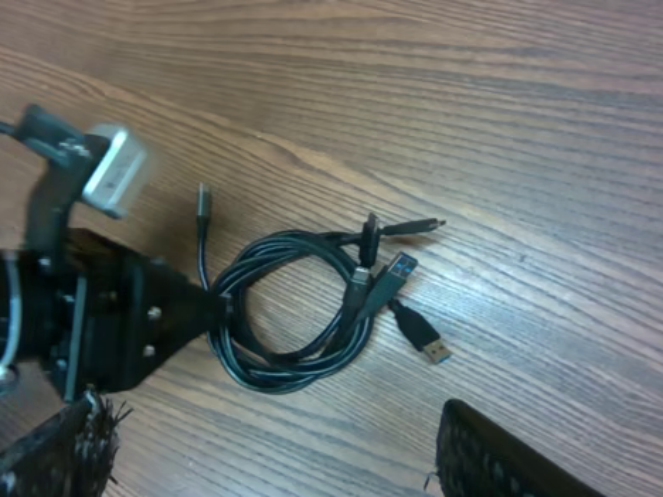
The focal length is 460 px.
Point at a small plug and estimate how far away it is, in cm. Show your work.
Pixel: (414, 324)
Edges: (389, 302), (446, 358)
Apparent span = √((446 - 389)² + (358 - 302)²) = 80 px
True span ≈ 4.9 cm
Distance from the camera = focal length × true span / apparent span = 460 × 4.9 / 80 = 28.2 cm
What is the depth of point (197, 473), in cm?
32.6
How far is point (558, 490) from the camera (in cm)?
6.0
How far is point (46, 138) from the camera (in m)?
0.225
